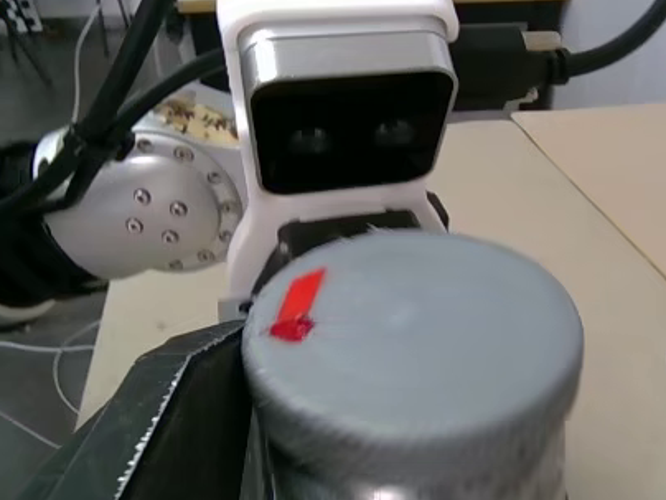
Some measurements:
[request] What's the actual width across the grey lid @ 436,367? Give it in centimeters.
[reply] 4.4 centimeters wide.
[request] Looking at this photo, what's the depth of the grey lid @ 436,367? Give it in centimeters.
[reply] About 8.0 centimeters from the camera.
